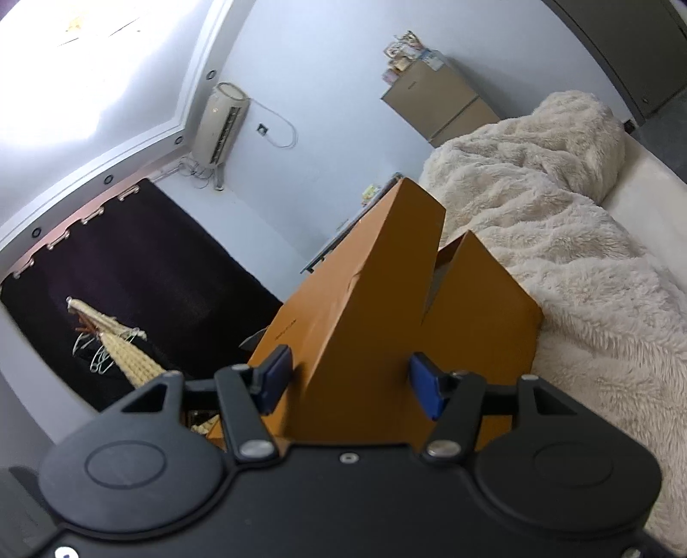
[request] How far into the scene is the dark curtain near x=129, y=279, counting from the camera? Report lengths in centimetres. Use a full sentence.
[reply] The z-distance from the camera to the dark curtain near x=129, y=279 is 162.1 centimetres.
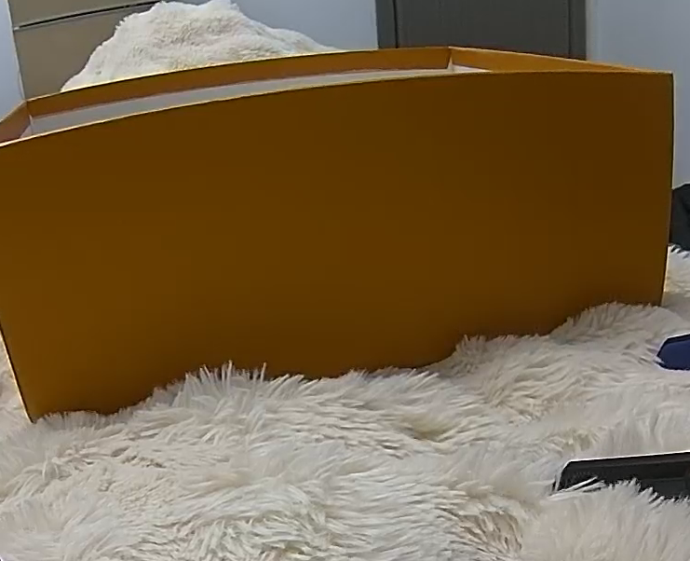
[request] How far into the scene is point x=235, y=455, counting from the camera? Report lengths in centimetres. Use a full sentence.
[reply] The z-distance from the camera to point x=235, y=455 is 16.4 centimetres.
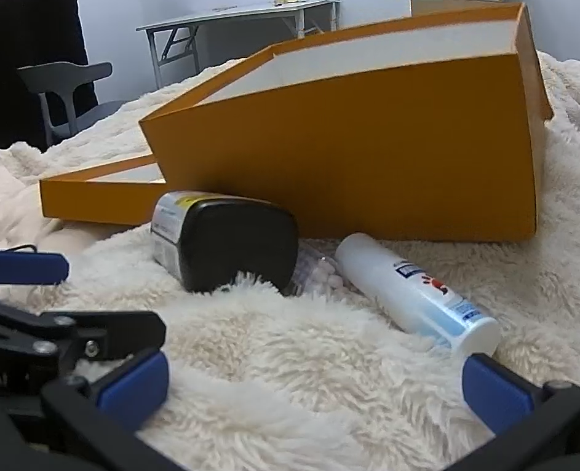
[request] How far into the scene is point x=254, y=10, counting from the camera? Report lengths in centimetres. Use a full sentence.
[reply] The z-distance from the camera to point x=254, y=10 is 166.5 centimetres.
